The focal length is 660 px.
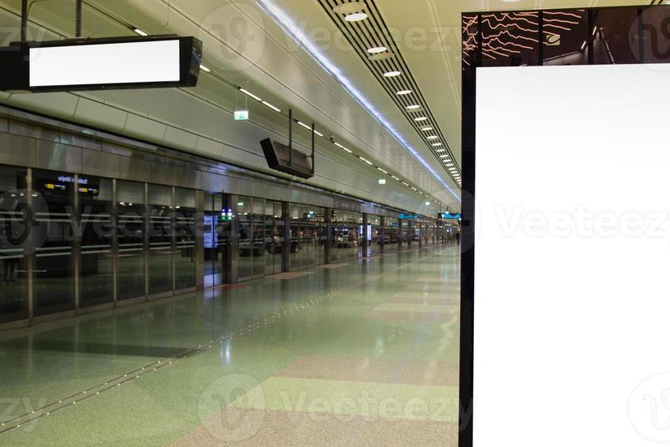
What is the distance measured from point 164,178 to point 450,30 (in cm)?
657

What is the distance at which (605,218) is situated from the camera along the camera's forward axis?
2.77 metres

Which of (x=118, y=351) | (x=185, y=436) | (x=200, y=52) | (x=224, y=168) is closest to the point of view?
(x=185, y=436)

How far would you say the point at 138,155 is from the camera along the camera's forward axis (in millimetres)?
12757

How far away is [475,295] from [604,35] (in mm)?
1163

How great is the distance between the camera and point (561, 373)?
2.78m

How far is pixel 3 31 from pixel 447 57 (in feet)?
25.9

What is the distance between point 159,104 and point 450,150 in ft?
61.7

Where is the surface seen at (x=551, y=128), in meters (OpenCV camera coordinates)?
(0.87, -0.38, 2.79)

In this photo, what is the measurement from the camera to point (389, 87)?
1523cm

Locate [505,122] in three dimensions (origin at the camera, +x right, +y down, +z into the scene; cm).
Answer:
(69, -41, 279)

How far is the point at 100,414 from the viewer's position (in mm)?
5318

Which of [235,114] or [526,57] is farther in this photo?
[235,114]

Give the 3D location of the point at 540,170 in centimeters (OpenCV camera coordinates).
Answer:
(83, -21, 278)

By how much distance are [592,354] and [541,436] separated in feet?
1.31

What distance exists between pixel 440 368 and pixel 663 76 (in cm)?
515

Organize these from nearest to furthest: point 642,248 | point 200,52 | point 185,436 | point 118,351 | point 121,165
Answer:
1. point 642,248
2. point 185,436
3. point 200,52
4. point 118,351
5. point 121,165

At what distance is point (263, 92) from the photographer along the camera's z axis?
11155 millimetres

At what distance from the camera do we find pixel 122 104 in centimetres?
1051

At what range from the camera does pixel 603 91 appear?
277cm

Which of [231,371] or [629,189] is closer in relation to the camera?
[629,189]

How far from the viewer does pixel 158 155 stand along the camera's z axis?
13.4 m

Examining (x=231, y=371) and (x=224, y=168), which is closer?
(x=231, y=371)
